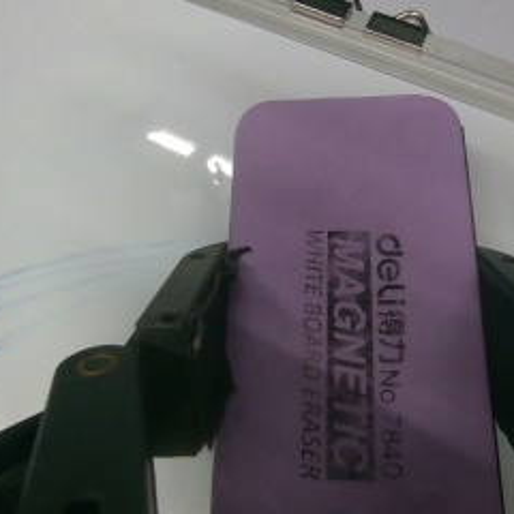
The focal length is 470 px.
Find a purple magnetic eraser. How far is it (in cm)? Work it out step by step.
Position in the image: (356, 433)
Opposite edges: (230, 305), (478, 305)
Apparent size = 478 − 230 = 248 px
Real size ≈ 4.4 cm
Distance from the camera = focal length × real size ÷ apparent size = 470 × 4.4 ÷ 248 = 8.3 cm
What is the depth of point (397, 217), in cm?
8.6
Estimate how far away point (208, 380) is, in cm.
7.5
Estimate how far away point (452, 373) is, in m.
0.079
